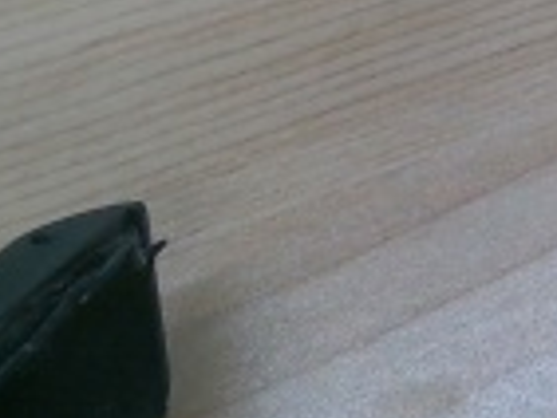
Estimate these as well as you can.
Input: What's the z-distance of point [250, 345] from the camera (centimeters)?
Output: approximately 11.0cm
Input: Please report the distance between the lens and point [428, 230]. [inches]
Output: approximately 4.4in
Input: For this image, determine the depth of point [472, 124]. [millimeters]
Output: approximately 116mm
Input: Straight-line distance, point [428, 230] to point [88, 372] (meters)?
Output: approximately 0.048m
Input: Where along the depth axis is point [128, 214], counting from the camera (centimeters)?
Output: approximately 8.8cm
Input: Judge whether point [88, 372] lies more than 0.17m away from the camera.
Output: no
